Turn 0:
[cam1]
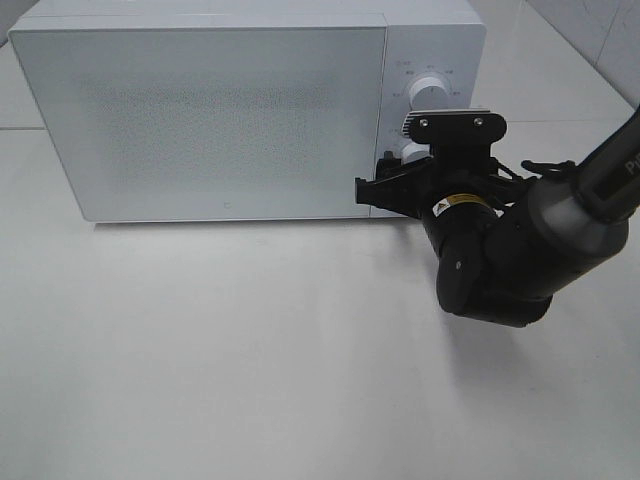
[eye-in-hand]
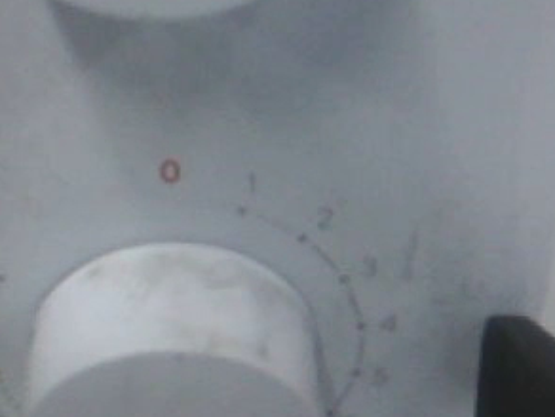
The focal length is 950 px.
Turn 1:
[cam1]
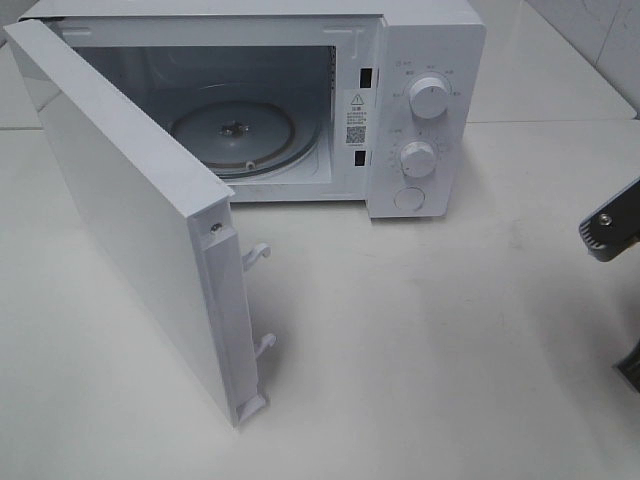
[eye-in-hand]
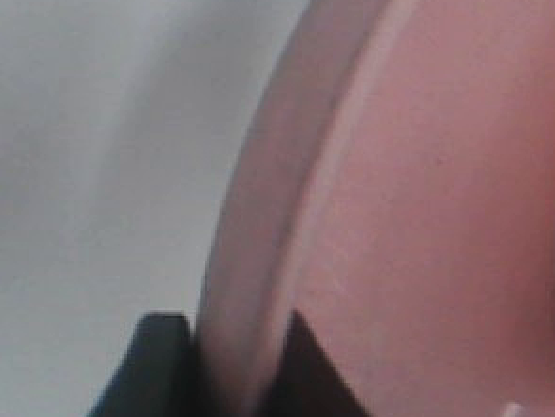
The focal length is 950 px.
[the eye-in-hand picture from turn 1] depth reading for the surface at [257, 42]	27.6 centimeters
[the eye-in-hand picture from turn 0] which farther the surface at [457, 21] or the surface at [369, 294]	The surface at [369, 294]
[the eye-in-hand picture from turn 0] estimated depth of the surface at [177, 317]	10.6 centimeters
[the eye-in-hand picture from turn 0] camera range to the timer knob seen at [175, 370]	10.4 centimeters
